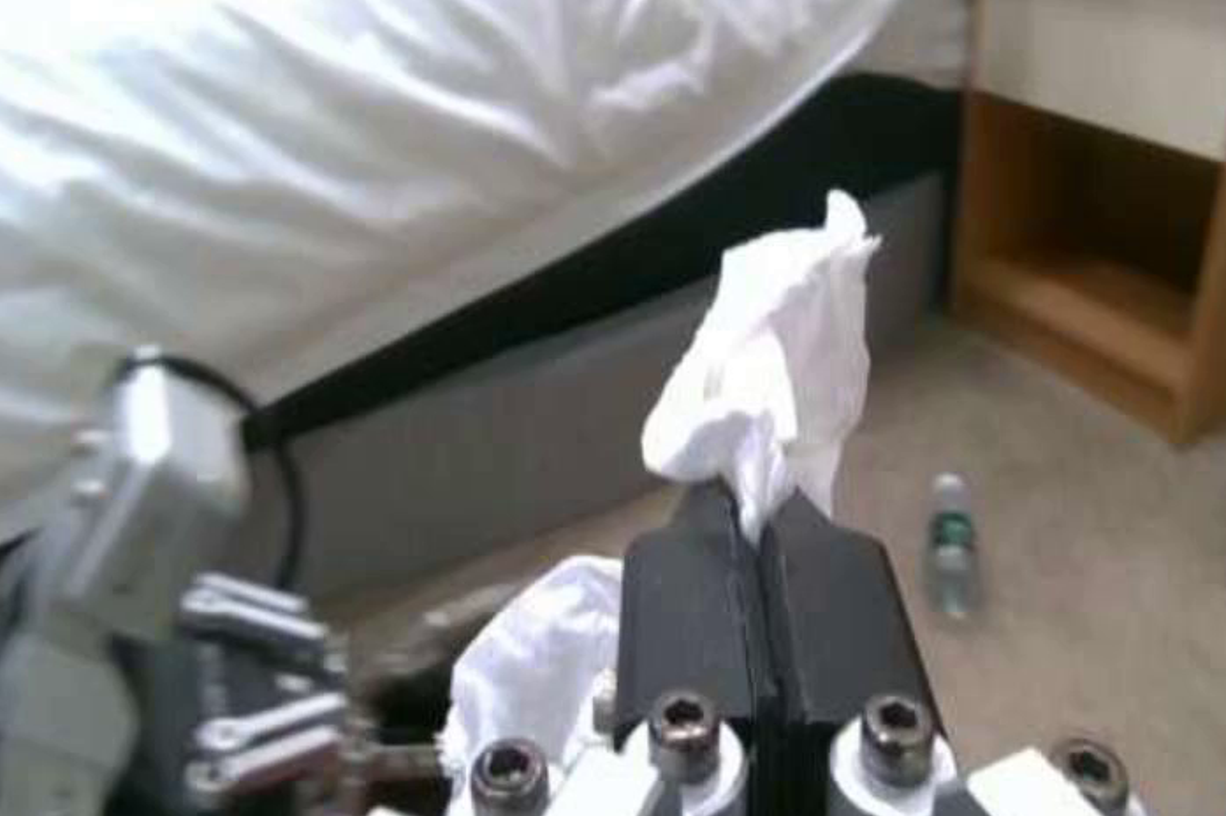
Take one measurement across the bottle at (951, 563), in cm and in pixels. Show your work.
Actual size ≈ 15.9 cm
Edges: (951, 473), (951, 616)
Size in pixels = 616 - 473 = 143 px
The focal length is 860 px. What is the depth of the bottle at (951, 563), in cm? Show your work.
Depth = focal length · actual size / size in pixels = 860 · 15.9 / 143 = 95.6 cm
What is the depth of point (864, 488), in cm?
106.6
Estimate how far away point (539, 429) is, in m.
0.999
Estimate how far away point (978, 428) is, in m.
1.127
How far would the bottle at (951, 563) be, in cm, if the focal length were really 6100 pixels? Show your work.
Depth = focal length · actual size / size in pixels = 6100 · 15.9 / 143 = 678.3 cm
